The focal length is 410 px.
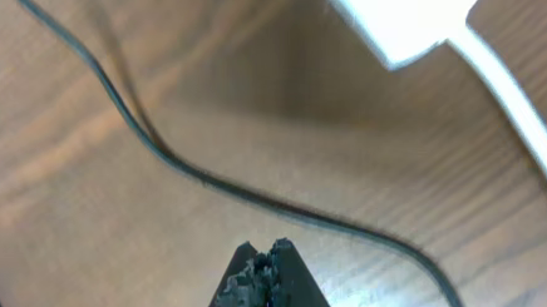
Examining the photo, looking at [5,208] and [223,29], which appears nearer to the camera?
[223,29]

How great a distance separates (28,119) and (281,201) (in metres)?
0.167

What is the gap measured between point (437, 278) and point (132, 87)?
0.189m

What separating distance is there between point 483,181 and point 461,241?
0.098ft

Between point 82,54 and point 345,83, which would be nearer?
point 345,83

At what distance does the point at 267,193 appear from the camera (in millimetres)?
215

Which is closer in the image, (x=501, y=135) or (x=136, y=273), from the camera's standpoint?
(x=501, y=135)

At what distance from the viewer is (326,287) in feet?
0.680

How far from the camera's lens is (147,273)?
0.748ft

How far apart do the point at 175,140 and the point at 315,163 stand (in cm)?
7.9

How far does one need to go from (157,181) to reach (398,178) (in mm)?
128

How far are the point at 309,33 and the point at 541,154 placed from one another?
0.122 metres

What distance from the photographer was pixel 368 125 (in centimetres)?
20.4

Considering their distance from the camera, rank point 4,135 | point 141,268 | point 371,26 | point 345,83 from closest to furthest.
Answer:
1. point 371,26
2. point 345,83
3. point 141,268
4. point 4,135

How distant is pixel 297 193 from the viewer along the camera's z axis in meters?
0.211

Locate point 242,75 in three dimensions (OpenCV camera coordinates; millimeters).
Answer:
(-17, -42, 218)

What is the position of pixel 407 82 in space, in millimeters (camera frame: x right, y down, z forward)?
(65, -35, 201)

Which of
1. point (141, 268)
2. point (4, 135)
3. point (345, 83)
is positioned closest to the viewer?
point (345, 83)

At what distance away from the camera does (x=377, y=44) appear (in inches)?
7.45

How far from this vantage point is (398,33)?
183 millimetres

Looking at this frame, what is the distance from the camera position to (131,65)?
0.232m

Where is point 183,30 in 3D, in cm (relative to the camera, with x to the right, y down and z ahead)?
(-5.1, -7.0, 22.5)

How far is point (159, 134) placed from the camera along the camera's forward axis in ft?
0.747
